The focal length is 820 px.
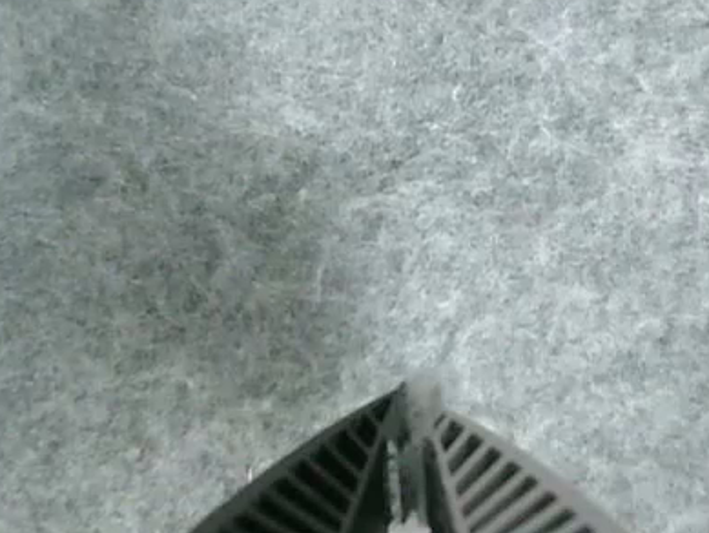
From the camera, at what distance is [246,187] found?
175 mm

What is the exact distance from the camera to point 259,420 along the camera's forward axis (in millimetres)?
169

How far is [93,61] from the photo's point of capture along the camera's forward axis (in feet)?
0.606

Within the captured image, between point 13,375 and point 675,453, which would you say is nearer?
point 675,453

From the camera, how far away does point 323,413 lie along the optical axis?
0.167 m

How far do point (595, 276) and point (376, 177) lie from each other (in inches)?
1.93

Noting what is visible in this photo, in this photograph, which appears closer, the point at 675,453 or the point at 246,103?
the point at 675,453

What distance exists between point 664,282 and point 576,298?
1.8 cm

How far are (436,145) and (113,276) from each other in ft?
0.238

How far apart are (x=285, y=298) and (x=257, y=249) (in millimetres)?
12

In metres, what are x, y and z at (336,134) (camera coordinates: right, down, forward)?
(-0.004, -0.027, 0.174)

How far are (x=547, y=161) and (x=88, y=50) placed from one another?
0.101 meters

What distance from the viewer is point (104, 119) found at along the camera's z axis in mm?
183

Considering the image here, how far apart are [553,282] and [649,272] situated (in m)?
0.019

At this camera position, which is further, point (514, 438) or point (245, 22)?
point (245, 22)

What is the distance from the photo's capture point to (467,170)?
0.168 m

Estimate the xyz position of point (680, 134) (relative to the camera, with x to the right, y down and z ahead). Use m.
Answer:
(0.066, -0.027, 0.161)

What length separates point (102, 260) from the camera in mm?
179

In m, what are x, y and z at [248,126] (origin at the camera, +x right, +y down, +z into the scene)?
(-0.022, -0.029, 0.177)

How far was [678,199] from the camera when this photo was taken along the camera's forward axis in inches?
6.31

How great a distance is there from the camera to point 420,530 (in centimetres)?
16.0
